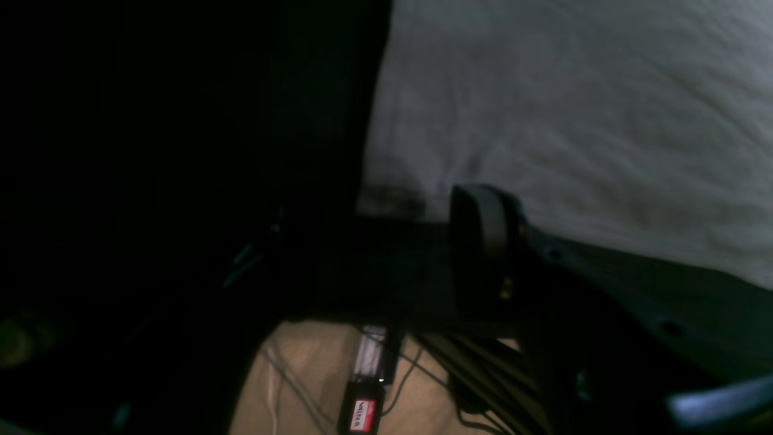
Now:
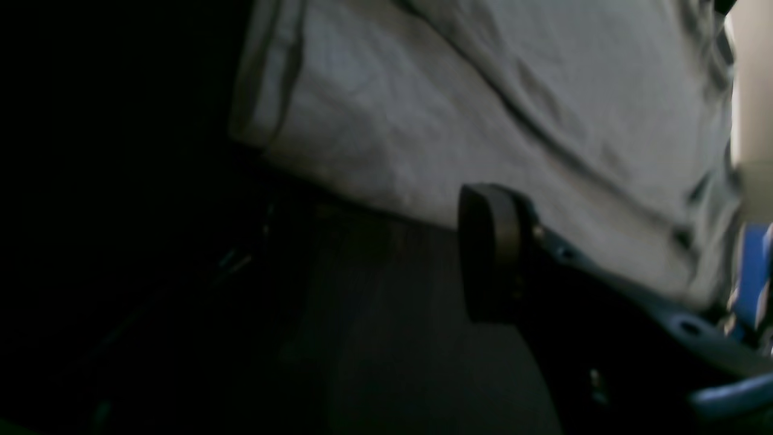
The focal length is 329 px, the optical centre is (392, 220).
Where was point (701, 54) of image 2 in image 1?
out of view
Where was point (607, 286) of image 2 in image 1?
on the gripper
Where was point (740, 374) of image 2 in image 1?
on the gripper
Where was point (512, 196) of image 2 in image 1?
on the gripper
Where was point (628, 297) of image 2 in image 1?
on the gripper
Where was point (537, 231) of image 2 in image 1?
on the gripper
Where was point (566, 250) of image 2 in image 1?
on the gripper
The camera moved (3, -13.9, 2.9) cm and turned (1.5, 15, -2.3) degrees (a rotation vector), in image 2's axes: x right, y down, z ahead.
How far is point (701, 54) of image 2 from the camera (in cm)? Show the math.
In image 1: out of view, so can't triangulate
Estimated depth ~ 39.9 cm
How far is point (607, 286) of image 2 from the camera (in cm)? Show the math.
In image 1: it moves with the camera, so can't triangulate
Estimated depth ~ 6.4 cm
